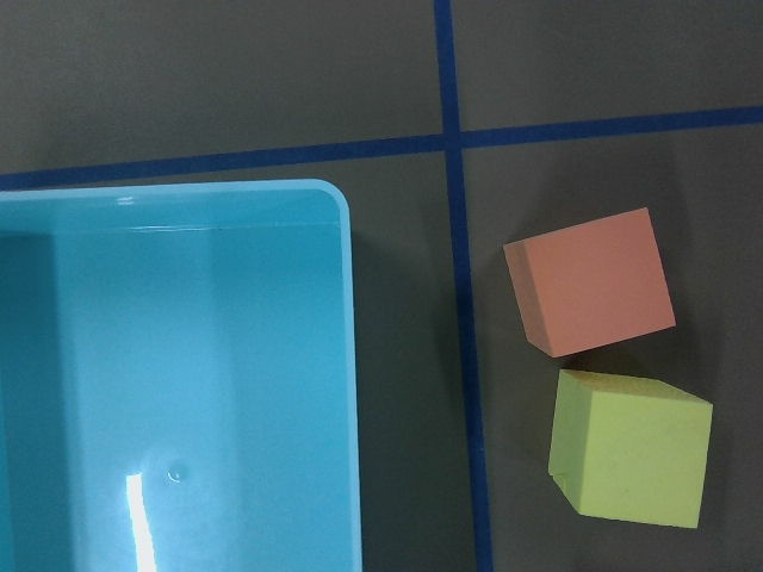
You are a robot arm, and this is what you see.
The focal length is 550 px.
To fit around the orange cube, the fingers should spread 75 mm.
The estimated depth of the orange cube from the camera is 272 mm.
